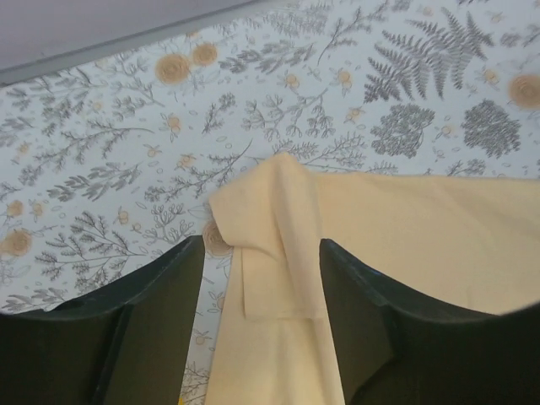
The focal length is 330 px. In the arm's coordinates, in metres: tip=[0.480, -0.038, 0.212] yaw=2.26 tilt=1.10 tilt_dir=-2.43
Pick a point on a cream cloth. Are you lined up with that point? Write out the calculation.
Cream cloth: at (458, 240)
Where the gripper would land if lowered vertically: (271, 265)
Gap right in the image ≈ 0.184 m
Gap up in the image ≈ 0.023 m
Image right, in the arm's axes = (cos(yaw), sin(yaw)) = (cos(2.26), sin(2.26)) = (-0.636, 0.772)
Image up, in the arm's axes = (-sin(yaw), cos(yaw)) = (-0.772, -0.636)
Move = gap right × image right + gap up × image up = 0.184 × (-0.636, 0.772) + 0.023 × (-0.772, -0.636) = (-0.135, 0.127) m
Goal = tip + move = (0.480, -0.038) + (-0.135, 0.127) = (0.345, 0.089) m
Distance to move = √((-0.135)² + 0.127²) = 0.185 m
Lined up (within 0.02 m)? 0.185 ≥ 0.02, so no
